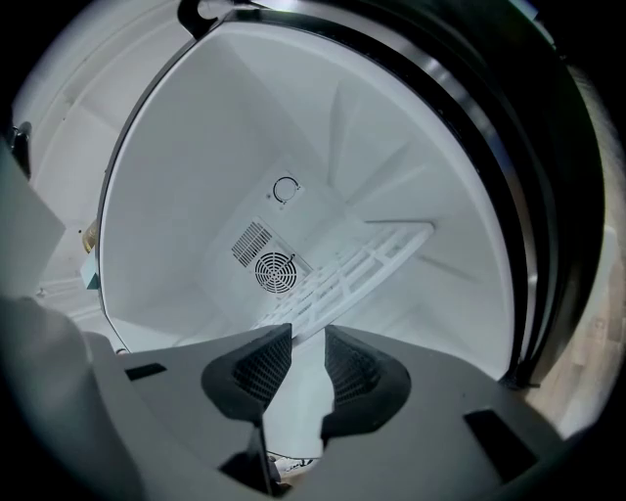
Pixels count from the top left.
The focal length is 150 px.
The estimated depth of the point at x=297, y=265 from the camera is 261 mm.
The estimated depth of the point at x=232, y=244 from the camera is 271 mm.
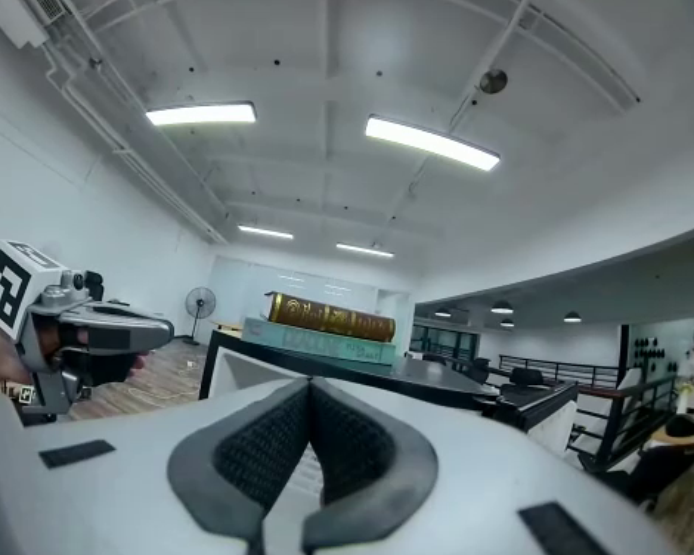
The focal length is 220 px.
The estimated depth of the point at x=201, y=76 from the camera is 1644 mm.
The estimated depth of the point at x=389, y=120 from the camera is 1503 mm.
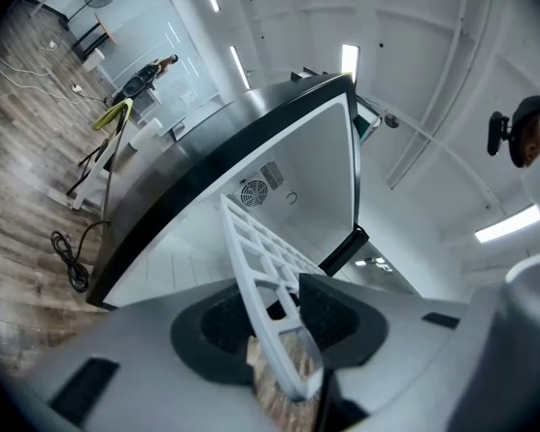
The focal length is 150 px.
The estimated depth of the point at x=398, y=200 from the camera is 2222 mm.
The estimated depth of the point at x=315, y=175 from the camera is 342 mm.
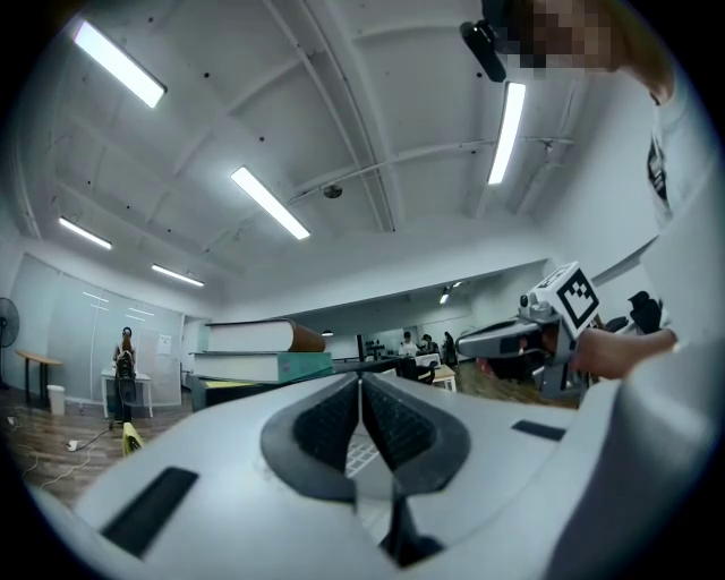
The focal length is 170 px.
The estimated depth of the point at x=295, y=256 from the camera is 3532 mm.
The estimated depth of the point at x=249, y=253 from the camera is 3337 mm.
